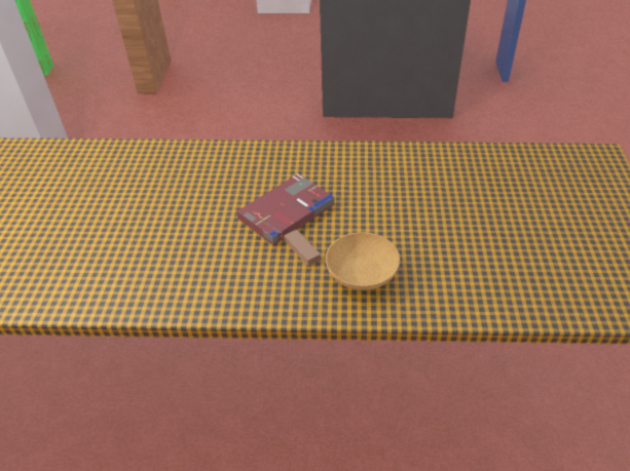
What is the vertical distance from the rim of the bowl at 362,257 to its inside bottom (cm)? 3.5 cm
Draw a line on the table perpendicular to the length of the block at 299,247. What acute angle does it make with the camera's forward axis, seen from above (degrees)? 56 degrees
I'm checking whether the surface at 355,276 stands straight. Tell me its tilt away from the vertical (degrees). 90 degrees
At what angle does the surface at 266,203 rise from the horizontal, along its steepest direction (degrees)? 0 degrees
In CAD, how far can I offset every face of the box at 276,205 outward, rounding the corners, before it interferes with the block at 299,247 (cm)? 0.6 cm
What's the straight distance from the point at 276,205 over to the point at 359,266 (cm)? 22.1 cm
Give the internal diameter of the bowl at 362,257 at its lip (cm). 12.9 cm
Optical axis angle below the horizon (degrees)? 44 degrees
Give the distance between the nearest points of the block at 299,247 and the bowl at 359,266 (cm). 2.4 cm
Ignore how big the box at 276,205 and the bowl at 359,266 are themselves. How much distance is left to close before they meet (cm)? 10.5 cm
